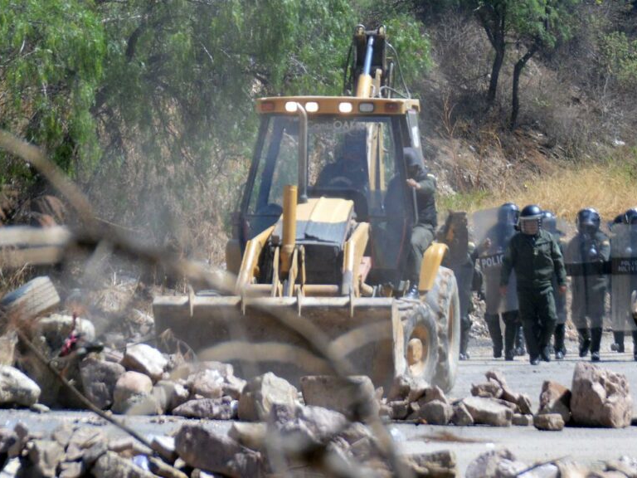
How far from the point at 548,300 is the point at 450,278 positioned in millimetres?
4475

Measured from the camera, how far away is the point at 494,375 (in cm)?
1660

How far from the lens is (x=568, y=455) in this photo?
517 inches

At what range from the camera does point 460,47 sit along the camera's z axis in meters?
58.1

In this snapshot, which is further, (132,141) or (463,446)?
(132,141)

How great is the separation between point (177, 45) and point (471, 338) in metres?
8.69

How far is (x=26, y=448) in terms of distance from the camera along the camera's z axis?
38.9 feet

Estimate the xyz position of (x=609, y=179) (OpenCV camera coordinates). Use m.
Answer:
(6.50, -1.33, 48.64)

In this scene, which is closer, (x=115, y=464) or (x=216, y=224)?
(x=115, y=464)

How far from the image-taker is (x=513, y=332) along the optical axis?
27.8 metres

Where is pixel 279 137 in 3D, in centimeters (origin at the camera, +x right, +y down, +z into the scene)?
(-34, -90, 1929)

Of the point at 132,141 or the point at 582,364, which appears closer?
the point at 582,364

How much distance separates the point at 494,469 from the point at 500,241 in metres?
18.3

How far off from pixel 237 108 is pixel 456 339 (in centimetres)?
929

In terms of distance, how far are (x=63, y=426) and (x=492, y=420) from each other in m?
3.91

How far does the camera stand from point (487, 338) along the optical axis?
115 feet

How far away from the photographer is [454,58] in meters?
58.5

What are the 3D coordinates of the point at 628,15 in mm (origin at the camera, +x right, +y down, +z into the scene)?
(9661, -6972, 67829)

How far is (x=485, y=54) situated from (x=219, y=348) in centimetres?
4306

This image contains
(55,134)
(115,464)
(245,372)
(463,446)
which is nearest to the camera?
(115,464)

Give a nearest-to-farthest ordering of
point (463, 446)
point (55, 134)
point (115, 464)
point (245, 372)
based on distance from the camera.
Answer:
1. point (115, 464)
2. point (463, 446)
3. point (245, 372)
4. point (55, 134)

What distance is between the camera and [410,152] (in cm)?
1861

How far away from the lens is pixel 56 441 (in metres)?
11.9
